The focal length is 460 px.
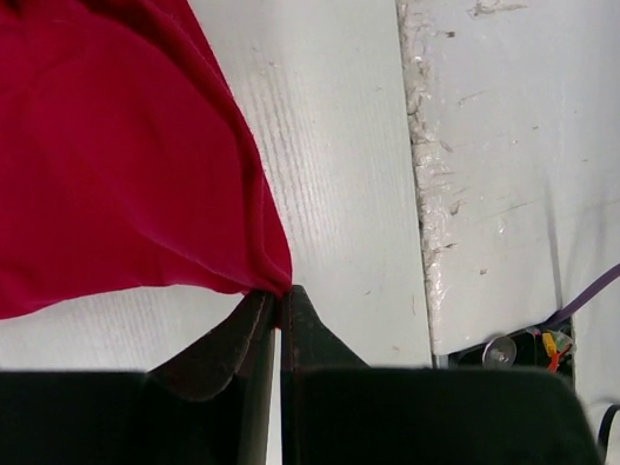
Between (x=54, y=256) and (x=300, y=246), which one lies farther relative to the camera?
(x=300, y=246)

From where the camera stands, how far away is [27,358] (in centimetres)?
23.8

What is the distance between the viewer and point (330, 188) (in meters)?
0.276

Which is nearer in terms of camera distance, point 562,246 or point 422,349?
point 422,349

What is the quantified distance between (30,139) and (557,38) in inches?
12.72

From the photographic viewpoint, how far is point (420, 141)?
11.41 inches

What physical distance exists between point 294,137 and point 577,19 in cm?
21.2

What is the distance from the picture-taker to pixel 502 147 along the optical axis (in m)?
0.311

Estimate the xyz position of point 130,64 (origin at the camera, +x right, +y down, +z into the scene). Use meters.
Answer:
(-0.083, -0.077, 0.210)

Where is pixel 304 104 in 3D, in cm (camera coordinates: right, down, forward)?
(-0.3, -7.2, 26.2)

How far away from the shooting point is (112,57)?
20.9 centimetres

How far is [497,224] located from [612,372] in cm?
19.0

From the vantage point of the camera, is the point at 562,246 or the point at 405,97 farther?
the point at 562,246

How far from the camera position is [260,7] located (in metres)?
0.245

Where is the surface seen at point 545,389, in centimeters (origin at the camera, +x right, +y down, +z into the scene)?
(1.7, 1.2, 3.4)

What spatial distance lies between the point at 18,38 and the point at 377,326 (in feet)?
0.831

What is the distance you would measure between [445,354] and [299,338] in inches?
10.30

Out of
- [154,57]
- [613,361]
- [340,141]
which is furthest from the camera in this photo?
[613,361]

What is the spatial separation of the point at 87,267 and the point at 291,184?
0.389 ft

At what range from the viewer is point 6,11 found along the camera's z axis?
20.1 centimetres

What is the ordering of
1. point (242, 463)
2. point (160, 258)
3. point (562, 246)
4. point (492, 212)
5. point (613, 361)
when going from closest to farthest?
1. point (242, 463)
2. point (160, 258)
3. point (492, 212)
4. point (562, 246)
5. point (613, 361)

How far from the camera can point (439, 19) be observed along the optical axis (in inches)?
10.94

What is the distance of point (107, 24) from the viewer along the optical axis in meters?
0.205
